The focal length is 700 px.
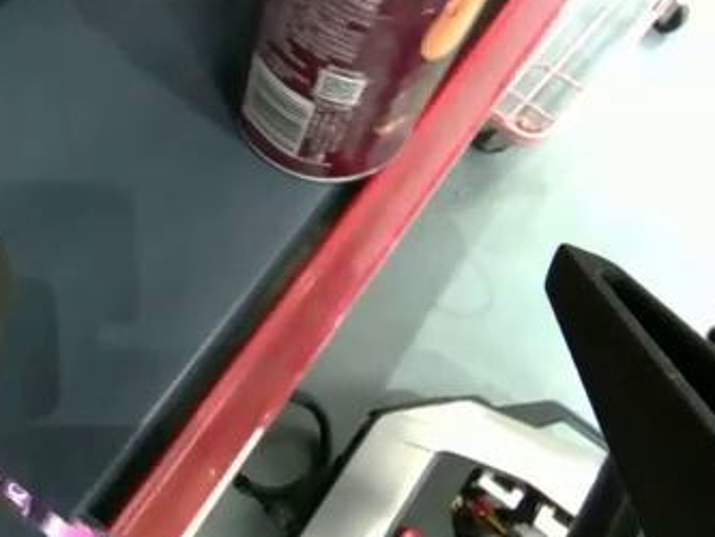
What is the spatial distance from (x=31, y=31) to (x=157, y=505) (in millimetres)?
172

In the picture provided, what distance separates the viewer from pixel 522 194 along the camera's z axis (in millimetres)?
1359

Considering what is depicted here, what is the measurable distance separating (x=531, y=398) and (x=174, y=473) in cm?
110.3

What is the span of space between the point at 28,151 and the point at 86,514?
12.1 cm

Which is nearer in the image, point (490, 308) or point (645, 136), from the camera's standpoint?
point (490, 308)

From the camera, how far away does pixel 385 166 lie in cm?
26.0

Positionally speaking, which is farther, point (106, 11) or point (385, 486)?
point (385, 486)

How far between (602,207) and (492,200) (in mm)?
213

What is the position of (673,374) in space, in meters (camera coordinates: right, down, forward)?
(0.042, 0.015, 0.104)

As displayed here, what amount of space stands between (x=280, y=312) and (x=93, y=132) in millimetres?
90

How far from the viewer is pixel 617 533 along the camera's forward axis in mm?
406

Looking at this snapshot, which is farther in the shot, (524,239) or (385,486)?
(524,239)

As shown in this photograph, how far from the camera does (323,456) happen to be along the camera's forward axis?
1099mm

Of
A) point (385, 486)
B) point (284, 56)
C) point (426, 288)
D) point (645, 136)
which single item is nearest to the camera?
point (284, 56)

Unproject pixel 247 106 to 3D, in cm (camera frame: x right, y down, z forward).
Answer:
(-3.8, -5.5, 23.9)

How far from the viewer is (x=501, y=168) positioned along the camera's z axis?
4.468 ft

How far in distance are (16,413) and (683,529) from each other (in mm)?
175

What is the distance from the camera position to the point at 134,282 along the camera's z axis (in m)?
0.221

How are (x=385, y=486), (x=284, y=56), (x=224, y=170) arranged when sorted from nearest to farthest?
(x=284, y=56) < (x=224, y=170) < (x=385, y=486)

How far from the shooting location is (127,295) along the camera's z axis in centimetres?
21.9

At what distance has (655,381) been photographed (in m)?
0.106

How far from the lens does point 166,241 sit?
0.751ft

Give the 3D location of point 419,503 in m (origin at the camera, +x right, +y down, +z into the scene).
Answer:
(0.077, 0.313, 0.953)
